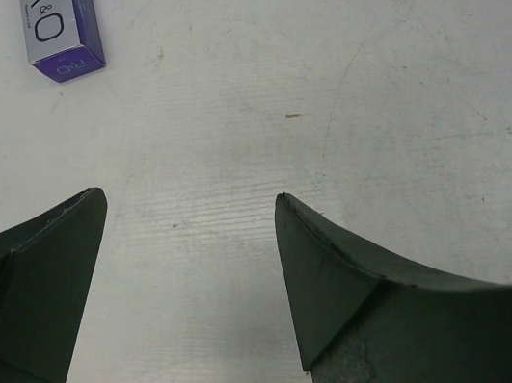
Query: I want to know how far the purple carton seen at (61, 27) is from the camera.
[1] 15.2 cm
[2] 30.4 cm
Result: 2
Query: I need to center on the purple carton. Shift left or right?
[1] left
[2] right
Result: 1
